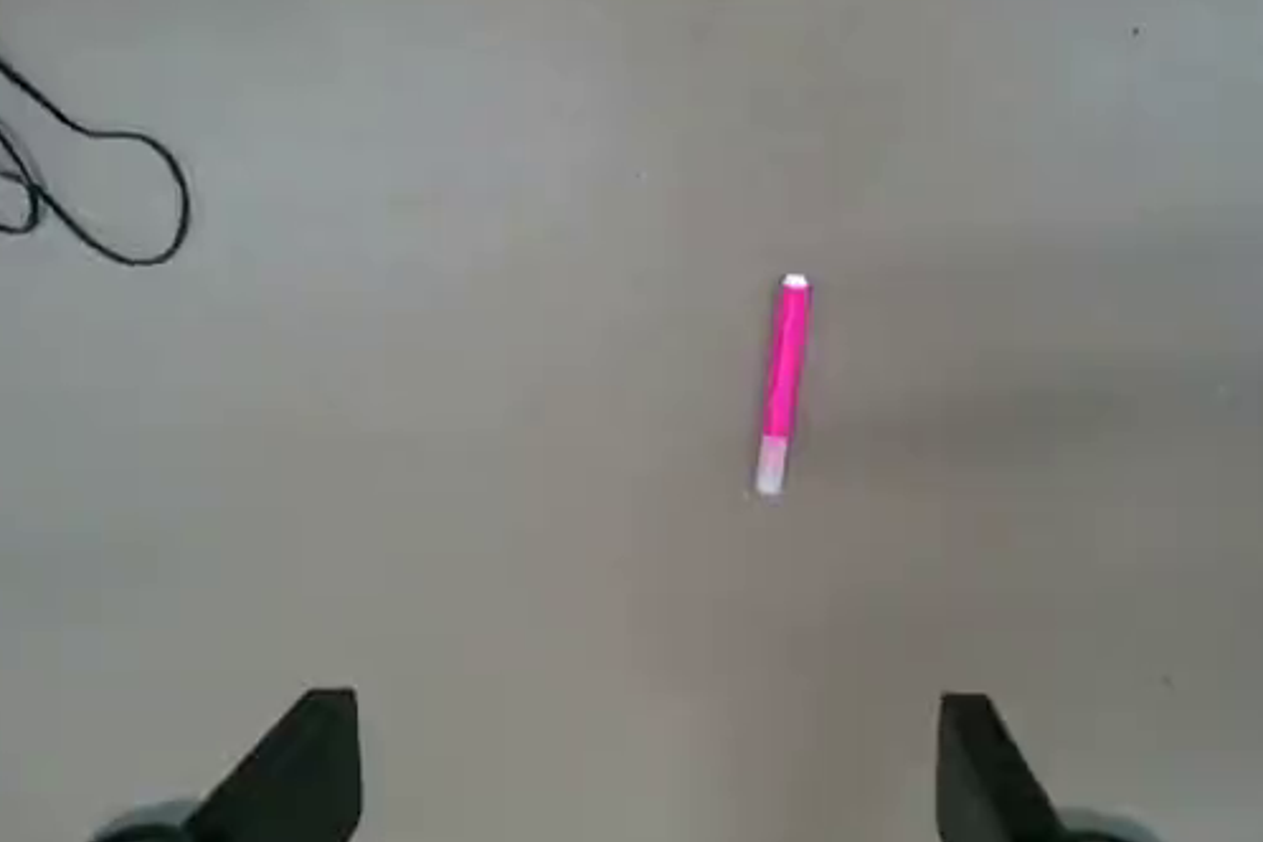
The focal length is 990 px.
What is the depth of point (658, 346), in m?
0.590
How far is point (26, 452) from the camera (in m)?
0.598
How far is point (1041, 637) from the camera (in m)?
0.627
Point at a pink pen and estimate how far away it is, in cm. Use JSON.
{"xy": [779, 384], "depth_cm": 58.3}
